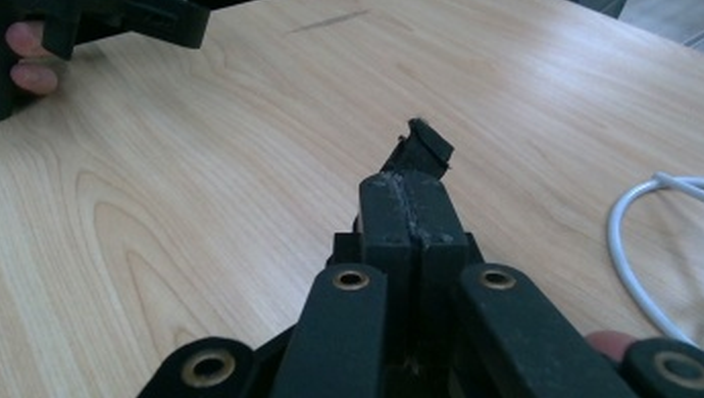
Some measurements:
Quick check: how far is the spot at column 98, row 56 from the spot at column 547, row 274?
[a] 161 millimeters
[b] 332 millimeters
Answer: [b]
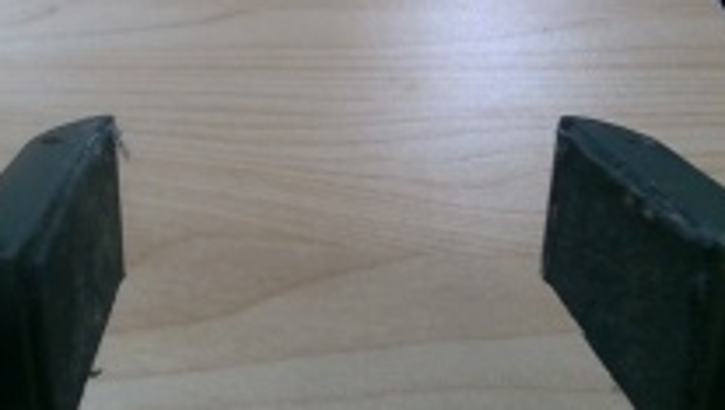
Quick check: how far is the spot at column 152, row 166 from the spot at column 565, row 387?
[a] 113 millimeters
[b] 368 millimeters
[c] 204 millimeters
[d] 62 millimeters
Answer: [a]
